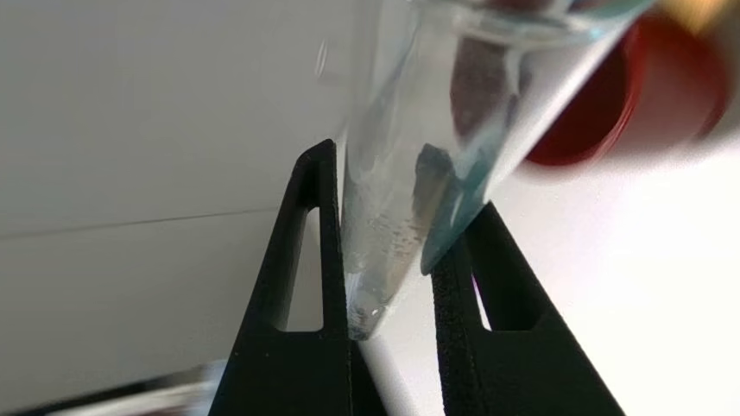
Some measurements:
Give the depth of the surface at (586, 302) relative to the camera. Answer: The surface at (586, 302) sits about 13.5in away.
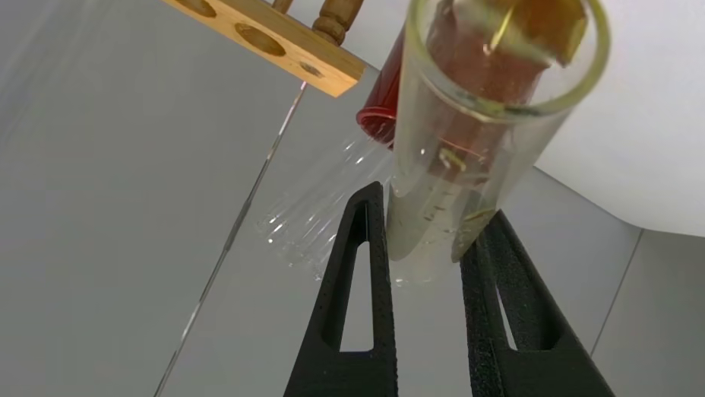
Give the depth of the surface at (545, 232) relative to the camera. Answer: The surface at (545, 232) sits about 19.8in away.
